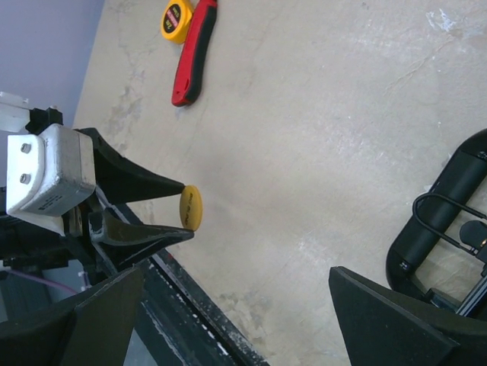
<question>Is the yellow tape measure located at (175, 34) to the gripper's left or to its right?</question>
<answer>Left</answer>
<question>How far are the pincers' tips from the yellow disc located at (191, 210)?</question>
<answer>19.1 cm</answer>
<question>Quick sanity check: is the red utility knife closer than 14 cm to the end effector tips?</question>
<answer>No</answer>
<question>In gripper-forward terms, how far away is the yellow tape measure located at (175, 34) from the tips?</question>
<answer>39.3 cm</answer>
